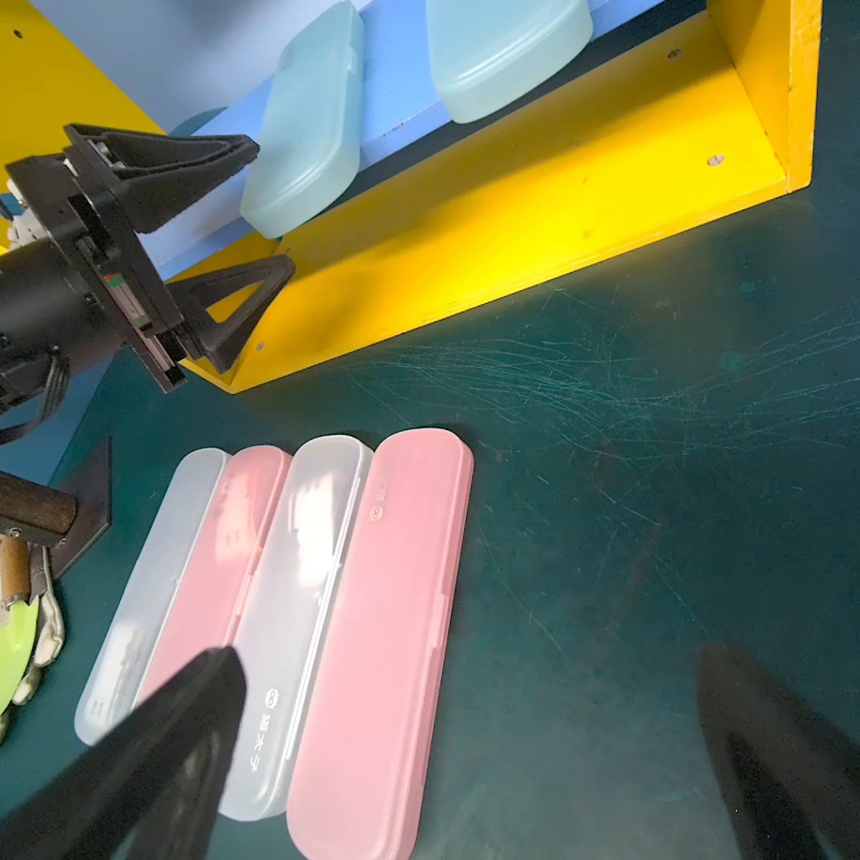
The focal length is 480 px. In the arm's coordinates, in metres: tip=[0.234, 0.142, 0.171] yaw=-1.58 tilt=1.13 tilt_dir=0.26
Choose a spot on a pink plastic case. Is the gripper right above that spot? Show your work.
Pink plastic case: at (368, 724)
Going straight down, the gripper lands at: (640, 725)
Offset right in the image ≈ -0.139 m
Offset up in the image ≈ 0.001 m
Image right, in the arm's axes = (cos(yaw), sin(yaw)) = (cos(-1.58), sin(-1.58)) = (-0.009, -1.000)
Image up, in the arm's axes = (-sin(yaw), cos(yaw)) = (1.000, -0.009)
Move = offset right * image right + offset up * image up = -0.139 * (-0.009, -1.000) + 0.001 * (1.000, -0.009) = (0.002, 0.139) m
Target = tip + move = (0.234, 0.142) + (0.002, 0.139) = (0.236, 0.281) m
Length of the move = sqrt(0.002^2 + 0.139^2) = 0.139 m
Lined up (within 0.02 m)? 0.139 >= 0.02, so no
